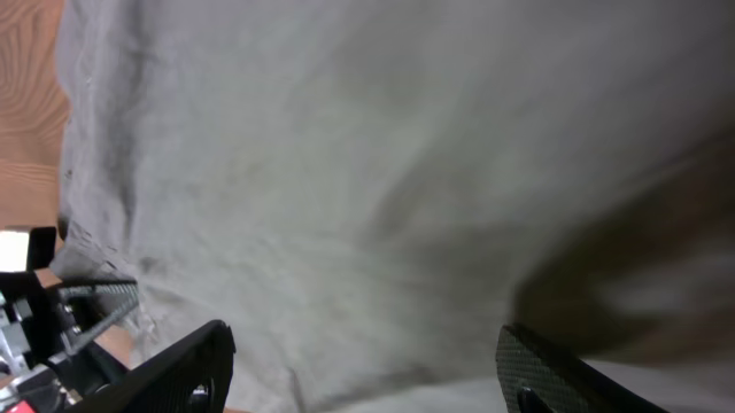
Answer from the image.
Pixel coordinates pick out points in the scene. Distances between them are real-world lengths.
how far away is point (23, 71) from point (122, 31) 21.0 centimeters
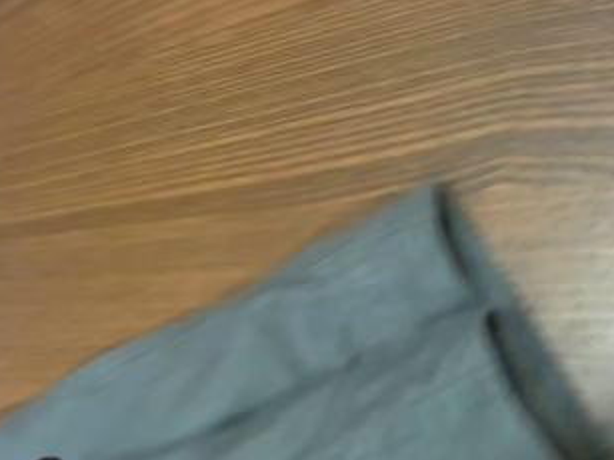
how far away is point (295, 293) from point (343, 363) 3.7 centimeters
